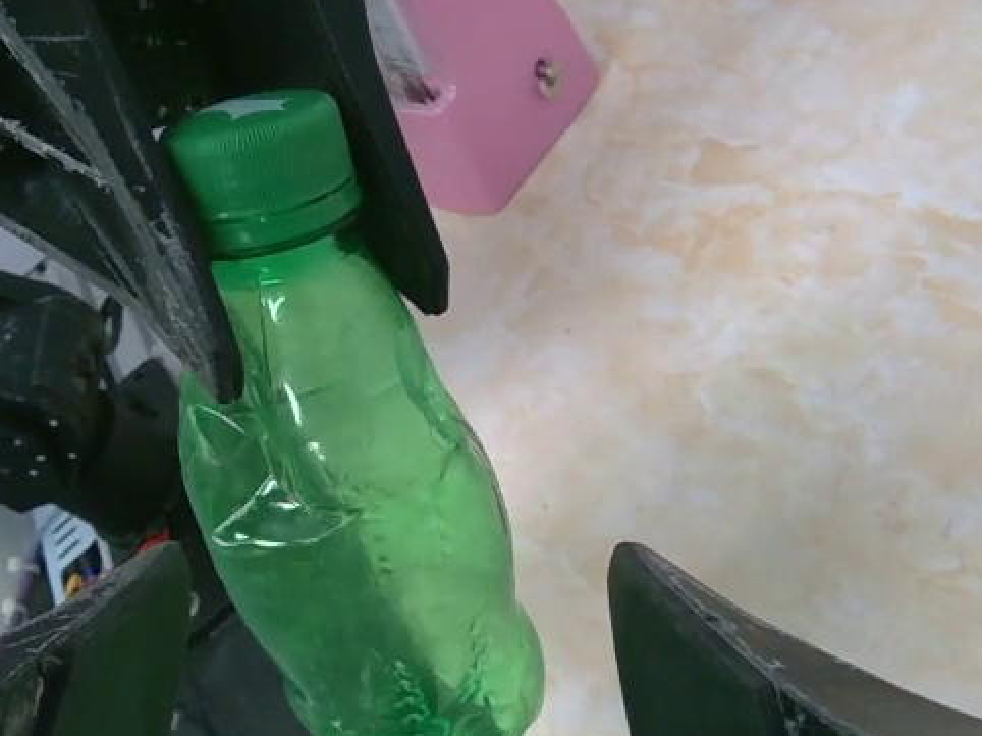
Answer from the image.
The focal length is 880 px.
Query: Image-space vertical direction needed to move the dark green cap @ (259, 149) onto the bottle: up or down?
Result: down
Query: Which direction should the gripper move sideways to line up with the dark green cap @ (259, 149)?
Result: left
